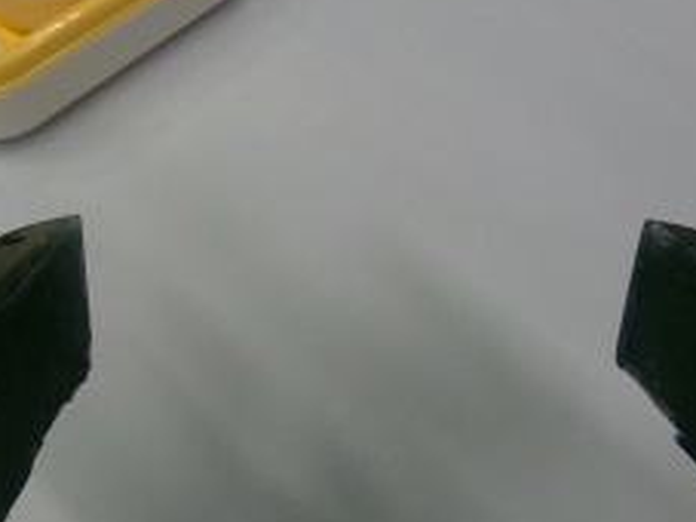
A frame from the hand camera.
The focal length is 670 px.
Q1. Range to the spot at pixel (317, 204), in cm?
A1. 21.6

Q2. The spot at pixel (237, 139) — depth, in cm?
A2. 22.4

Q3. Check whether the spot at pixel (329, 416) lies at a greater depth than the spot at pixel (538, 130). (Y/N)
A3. N

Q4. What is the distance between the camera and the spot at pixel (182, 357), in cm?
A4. 18.4

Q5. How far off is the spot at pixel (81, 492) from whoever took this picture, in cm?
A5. 16.2

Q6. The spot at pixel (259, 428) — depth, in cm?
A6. 17.8

